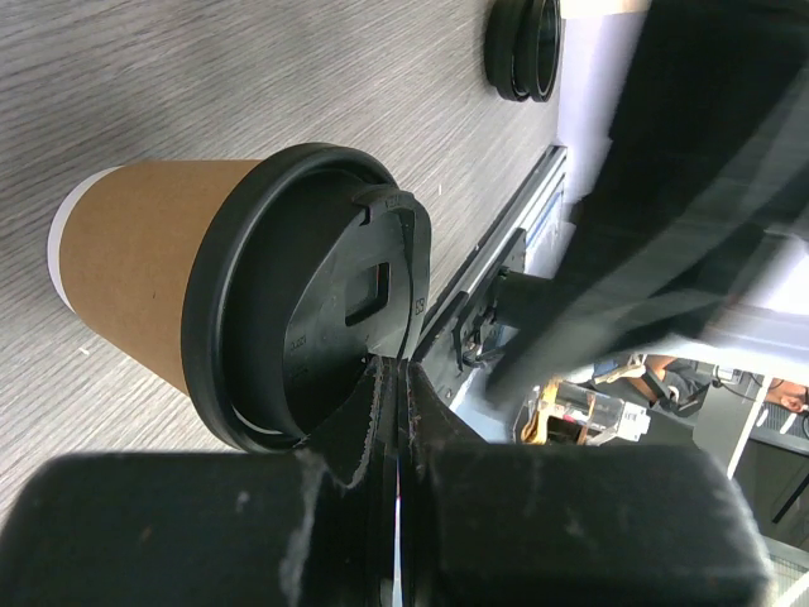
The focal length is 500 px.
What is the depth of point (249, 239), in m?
0.113
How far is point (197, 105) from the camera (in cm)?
19.0
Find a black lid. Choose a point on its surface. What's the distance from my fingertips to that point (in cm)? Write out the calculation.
Where the fingertips would meet: pixel (394, 367), depth ≈ 14.9 cm
Black lid: pixel (310, 278), depth ≈ 10.9 cm
Forward = object depth - fingertip depth = 10.9 - 14.9 = -4.0 cm
Right of the fingertips ≈ -1.7 cm
Down from the fingertips ≈ -2.4 cm
Straight-line distance = sqrt(forward^2 + right^2 + down^2) = sqrt((-4.0)^2 + (-1.7)^2 + (-2.4)^2) = 5.0 cm
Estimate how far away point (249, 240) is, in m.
0.112
